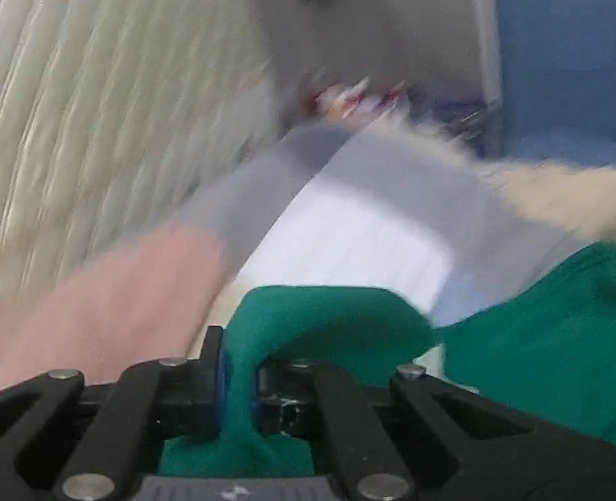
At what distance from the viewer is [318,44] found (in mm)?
1475

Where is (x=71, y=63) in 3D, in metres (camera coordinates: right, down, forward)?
(-0.327, -0.262, 0.612)

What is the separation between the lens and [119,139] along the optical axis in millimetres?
716

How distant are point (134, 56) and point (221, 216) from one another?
0.363 m

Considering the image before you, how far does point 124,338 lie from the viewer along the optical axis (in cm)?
40.4

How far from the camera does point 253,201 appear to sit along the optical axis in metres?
0.566

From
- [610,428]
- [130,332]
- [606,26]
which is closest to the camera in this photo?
[610,428]

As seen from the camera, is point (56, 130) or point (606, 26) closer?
point (56, 130)

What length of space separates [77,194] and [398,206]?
17.28 inches

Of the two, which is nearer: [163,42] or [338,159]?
[338,159]

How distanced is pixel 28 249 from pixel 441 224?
52.3 centimetres

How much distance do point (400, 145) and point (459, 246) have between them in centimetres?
19.1

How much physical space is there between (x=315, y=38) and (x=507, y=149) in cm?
65.9

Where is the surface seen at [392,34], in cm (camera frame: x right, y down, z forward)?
(26.6, -63.0, 137.9)

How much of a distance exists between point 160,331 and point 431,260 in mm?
301

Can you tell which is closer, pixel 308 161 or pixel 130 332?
pixel 130 332

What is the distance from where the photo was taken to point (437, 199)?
613 mm

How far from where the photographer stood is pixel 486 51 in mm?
1296

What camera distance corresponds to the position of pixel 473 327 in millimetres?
456

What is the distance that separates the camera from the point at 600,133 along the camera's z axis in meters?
1.235

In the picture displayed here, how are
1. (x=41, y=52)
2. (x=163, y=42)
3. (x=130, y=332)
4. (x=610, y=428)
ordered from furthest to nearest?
1. (x=163, y=42)
2. (x=41, y=52)
3. (x=130, y=332)
4. (x=610, y=428)

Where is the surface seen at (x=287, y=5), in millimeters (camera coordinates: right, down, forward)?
(-41, -675, 1276)

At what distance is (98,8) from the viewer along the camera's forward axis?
0.635 metres
